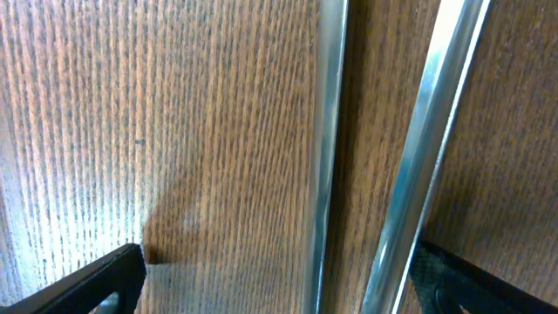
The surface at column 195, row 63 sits 8.2 centimeters from the camera.
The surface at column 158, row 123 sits 8.7 centimeters from the camera.
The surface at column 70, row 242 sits 10.0 centimeters from the camera.
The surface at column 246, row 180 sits 9.2 centimeters from the camera.
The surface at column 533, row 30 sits 7.7 centimeters from the camera.
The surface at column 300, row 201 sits 9.3 centimeters from the camera.
